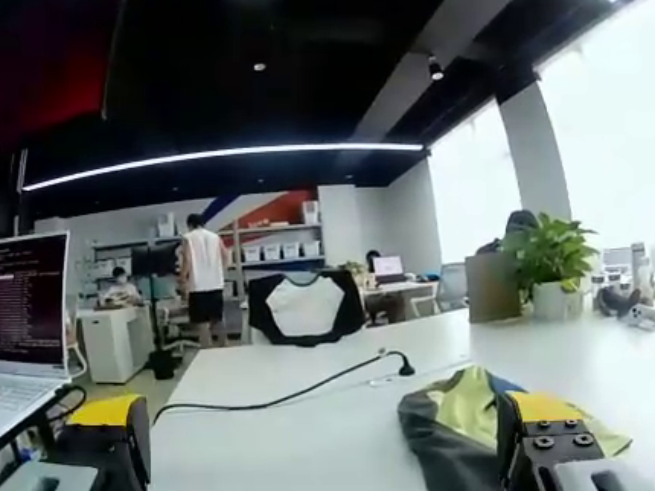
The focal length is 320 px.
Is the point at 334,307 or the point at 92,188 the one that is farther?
the point at 92,188

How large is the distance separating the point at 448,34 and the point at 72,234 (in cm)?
672.6

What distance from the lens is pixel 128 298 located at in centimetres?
375.9

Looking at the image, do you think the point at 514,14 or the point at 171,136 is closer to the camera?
the point at 514,14

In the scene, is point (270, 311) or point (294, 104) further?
point (294, 104)

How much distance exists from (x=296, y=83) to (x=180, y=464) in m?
3.32

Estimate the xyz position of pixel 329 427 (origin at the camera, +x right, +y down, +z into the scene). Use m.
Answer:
(0.004, 0.293, 0.457)

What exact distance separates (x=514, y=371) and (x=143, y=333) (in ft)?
13.45

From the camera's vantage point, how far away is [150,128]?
3336 millimetres

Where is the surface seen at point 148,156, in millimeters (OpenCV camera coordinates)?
(-2561, -1299, 3958)

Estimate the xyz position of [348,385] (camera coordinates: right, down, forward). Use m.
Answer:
(0.045, 0.305, 0.654)

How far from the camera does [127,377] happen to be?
277.9 cm

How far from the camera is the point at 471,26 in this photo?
6.446ft

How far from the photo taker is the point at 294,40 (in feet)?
7.63

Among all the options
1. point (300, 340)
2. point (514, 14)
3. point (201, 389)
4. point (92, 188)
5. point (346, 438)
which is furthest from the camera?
point (92, 188)

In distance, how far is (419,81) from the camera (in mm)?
2910

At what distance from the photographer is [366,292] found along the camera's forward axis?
330.4cm

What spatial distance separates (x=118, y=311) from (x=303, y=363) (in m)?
3.06

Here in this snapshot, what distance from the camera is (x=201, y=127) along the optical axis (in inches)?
142.03

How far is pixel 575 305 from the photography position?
2.714 ft

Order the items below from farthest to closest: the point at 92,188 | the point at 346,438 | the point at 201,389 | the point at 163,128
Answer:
the point at 92,188 → the point at 163,128 → the point at 201,389 → the point at 346,438

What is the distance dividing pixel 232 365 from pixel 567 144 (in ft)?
9.97

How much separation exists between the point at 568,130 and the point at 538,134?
0.36 m
